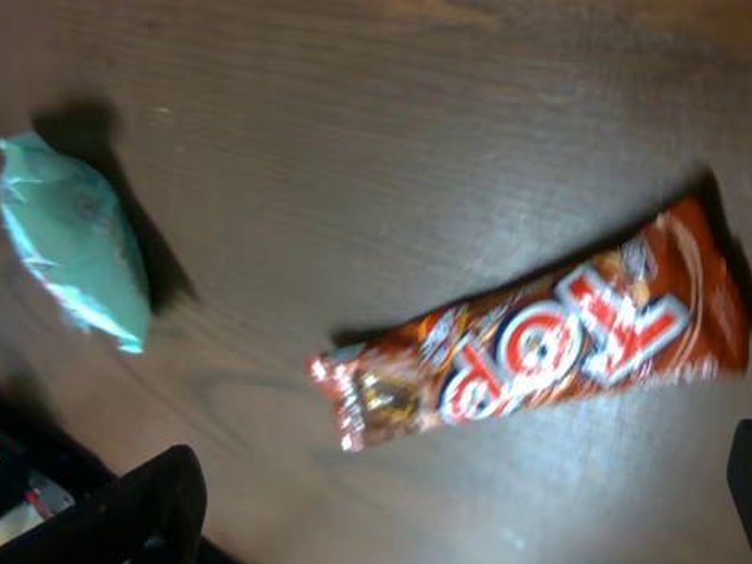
Q: Which direction, left or right, aligns the end effector with the pale teal packet?
A: Left.
Q: Would the pale teal packet remain out ahead of the end effector after it moves 10 cm forward? Return a boolean.
A: True
